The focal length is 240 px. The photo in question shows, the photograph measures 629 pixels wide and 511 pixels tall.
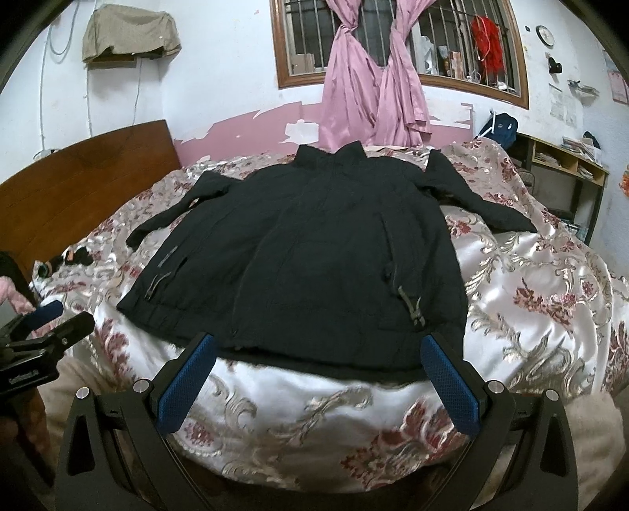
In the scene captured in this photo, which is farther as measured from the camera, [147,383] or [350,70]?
[350,70]

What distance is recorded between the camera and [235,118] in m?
1.336

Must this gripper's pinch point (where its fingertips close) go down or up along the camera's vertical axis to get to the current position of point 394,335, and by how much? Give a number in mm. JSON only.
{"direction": "down", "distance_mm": 25}

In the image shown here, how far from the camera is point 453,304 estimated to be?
0.199m

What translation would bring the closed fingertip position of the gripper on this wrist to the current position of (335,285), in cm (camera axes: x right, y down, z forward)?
(1.9, -1.9, 12.2)

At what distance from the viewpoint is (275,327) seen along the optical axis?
0.776 feet

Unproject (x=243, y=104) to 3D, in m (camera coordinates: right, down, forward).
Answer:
(-0.478, -1.070, 1.278)

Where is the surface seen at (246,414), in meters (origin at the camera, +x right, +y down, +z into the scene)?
(-0.075, 0.155, 0.218)

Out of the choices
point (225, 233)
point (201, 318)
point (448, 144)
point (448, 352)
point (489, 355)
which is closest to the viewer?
point (448, 352)

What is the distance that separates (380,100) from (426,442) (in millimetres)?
1509

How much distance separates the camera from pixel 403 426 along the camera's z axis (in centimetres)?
19.2

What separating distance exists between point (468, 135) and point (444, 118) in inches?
8.00

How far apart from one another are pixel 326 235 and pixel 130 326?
12.68 inches

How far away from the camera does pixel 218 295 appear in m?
0.285

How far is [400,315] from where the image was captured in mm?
217

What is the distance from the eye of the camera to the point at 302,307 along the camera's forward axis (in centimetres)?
24.3

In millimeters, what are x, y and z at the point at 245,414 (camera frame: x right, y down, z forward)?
(-76, 156, 218)

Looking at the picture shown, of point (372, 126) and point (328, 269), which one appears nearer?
point (328, 269)

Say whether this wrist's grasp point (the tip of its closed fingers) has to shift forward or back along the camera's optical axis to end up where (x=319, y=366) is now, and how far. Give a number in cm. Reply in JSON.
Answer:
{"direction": "forward", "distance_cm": 9.4}

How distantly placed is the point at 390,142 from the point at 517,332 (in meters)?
1.365

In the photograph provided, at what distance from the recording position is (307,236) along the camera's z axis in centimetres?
32.6

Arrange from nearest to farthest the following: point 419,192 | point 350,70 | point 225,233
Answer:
1. point 225,233
2. point 419,192
3. point 350,70

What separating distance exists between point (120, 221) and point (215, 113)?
0.972m

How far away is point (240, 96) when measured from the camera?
124.3 cm

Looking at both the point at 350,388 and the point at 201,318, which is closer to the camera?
the point at 350,388

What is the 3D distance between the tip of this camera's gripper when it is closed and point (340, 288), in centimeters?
12.2

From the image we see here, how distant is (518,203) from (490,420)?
0.987 metres
